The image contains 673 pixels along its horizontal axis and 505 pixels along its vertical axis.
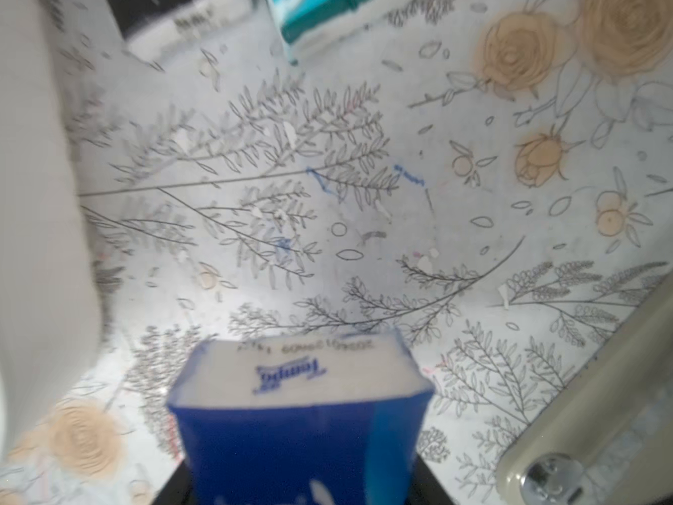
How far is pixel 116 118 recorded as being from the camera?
13.3 cm

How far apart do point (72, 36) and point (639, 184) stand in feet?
0.773

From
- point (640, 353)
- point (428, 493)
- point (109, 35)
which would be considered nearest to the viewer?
point (428, 493)

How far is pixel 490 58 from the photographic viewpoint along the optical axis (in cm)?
13.8

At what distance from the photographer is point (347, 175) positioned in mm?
142

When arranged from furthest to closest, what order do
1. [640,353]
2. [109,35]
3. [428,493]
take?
1. [640,353]
2. [109,35]
3. [428,493]

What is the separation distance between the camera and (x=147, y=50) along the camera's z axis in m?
0.119

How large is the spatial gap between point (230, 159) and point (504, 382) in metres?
0.150

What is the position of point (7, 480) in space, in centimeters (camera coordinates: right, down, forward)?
(-16.9, 10.9, 15.7)

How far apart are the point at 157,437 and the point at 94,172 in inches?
4.69

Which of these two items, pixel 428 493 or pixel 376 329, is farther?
pixel 376 329

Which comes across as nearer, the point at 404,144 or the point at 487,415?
the point at 404,144

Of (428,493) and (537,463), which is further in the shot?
(537,463)

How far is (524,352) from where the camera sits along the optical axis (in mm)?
157

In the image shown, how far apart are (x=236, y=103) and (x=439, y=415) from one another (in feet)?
0.509

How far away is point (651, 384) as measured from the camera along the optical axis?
0.490 feet

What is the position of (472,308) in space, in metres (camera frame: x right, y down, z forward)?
(0.057, 0.022, 0.153)

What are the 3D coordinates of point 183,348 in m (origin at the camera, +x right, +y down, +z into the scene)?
(-0.071, 0.041, 0.150)

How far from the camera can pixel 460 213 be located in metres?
0.146

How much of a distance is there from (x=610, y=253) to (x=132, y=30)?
199 millimetres

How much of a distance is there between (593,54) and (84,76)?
20.2 cm

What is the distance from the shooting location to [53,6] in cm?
12.5

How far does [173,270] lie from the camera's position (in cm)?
14.4
